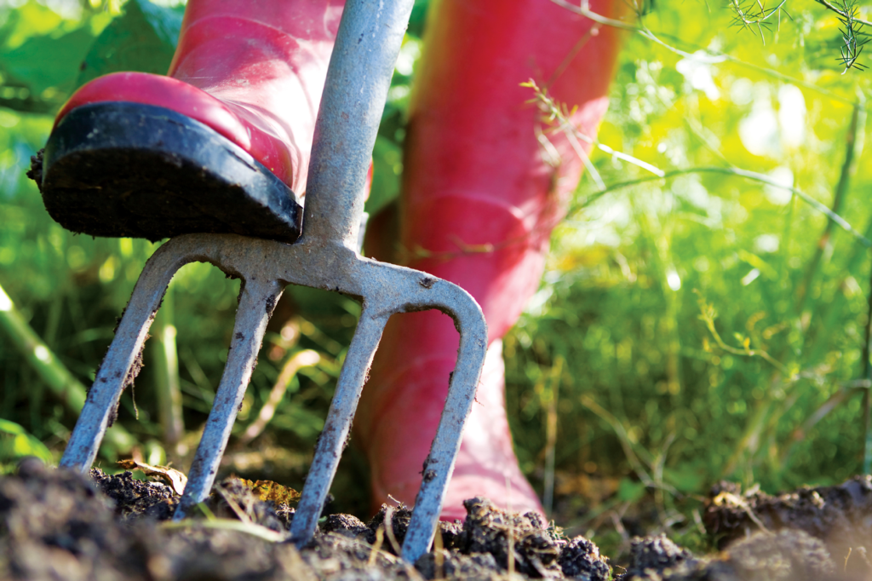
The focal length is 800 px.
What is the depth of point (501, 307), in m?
0.654
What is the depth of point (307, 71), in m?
0.532
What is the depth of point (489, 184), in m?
0.640
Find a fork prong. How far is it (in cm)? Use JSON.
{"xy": [447, 420], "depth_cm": 42.5}
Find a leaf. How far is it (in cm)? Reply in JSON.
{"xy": [157, 473], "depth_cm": 46.5}
